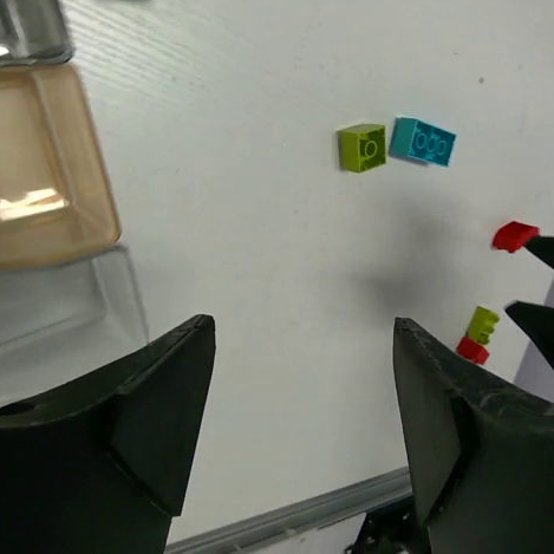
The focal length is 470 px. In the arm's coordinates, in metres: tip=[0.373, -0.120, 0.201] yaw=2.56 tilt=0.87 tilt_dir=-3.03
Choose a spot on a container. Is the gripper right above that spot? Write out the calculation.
Container: pixel (32, 204)
Spot straight below the gripper: (104, 220)
Error right in the picture: about -0.035 m
Error up in the picture: about 0.015 m
Picture right, in the arm's axes = (cos(yaw), sin(yaw)) = (cos(2.56), sin(2.56)) = (-0.836, 0.549)
Picture up, in the arm's axes = (-sin(yaw), cos(yaw)) = (-0.549, -0.836)
Move = error right * picture right + error up * picture up = -0.035 * (-0.836, 0.549) + 0.015 * (-0.549, -0.836) = (0.021, -0.032) m
Goal = tip + move = (0.373, -0.120) + (0.021, -0.032) = (0.394, -0.152) m
Distance to move = sqrt(0.021^2 + (-0.032)^2) = 0.038 m
Lined up (within 0.02 m)? 0.038 >= 0.02, so no
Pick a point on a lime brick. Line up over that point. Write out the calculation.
Lime brick: pixel (363, 141)
Spot straight below the gripper: (104, 220)
Error right in the picture: about 0.197 m
Error up in the picture: about 0.034 m
Picture right, in the arm's axes = (cos(yaw), sin(yaw)) = (cos(2.56), sin(2.56)) = (-0.836, 0.549)
Picture up, in the arm's axes = (-sin(yaw), cos(yaw)) = (-0.549, -0.836)
Move = error right * picture right + error up * picture up = 0.197 * (-0.836, 0.549) + 0.034 * (-0.549, -0.836) = (-0.183, 0.080) m
Goal = tip + move = (0.373, -0.120) + (-0.183, 0.080) = (0.190, -0.040) m
Distance to move = sqrt((-0.183)^2 + 0.080^2) = 0.200 m
Lined up before the move (within 0.02 m)? 0.200 >= 0.02, so no
